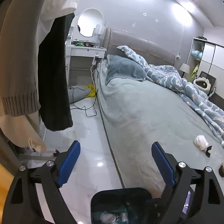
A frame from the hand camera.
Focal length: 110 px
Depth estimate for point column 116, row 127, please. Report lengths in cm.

63.7 cm

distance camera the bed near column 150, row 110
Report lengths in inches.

19.3 in

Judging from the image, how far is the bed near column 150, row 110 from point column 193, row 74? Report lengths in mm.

2504 mm

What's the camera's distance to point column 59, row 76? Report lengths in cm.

35.6 cm

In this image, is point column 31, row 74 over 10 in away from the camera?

no

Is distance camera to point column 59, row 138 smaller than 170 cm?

yes

